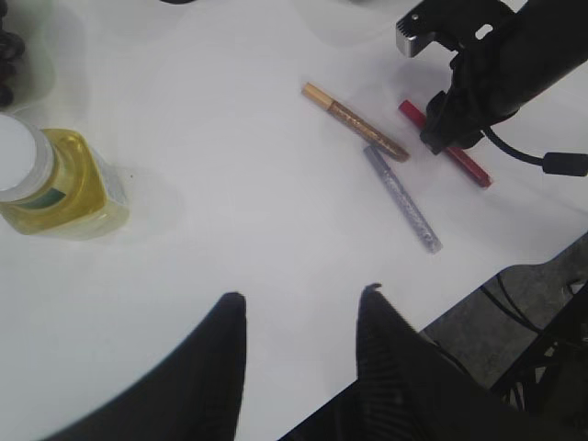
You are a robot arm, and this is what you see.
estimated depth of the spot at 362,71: 0.48 meters.
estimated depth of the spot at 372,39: 0.48 meters.
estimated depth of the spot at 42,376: 0.38 meters.
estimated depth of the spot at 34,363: 0.38 meters.
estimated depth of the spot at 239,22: 0.45 meters.
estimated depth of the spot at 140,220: 0.41 meters.
